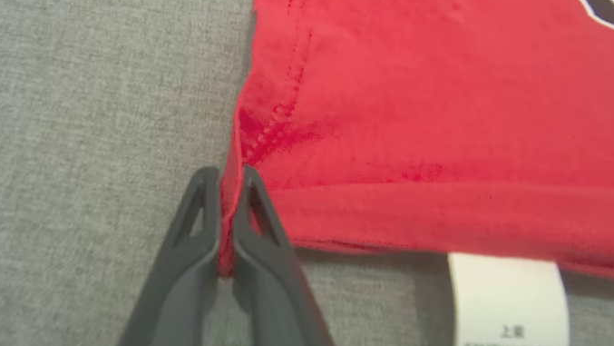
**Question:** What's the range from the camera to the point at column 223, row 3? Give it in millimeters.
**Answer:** roughly 152mm

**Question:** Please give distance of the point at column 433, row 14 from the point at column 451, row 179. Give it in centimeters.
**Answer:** roughly 7.1cm

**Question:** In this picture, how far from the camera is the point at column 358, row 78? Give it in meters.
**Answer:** roughly 0.145m

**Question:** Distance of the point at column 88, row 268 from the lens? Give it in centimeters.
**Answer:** roughly 9.7cm

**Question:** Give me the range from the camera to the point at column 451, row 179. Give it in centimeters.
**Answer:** roughly 13.5cm

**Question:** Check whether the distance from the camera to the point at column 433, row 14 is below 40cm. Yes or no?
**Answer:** yes

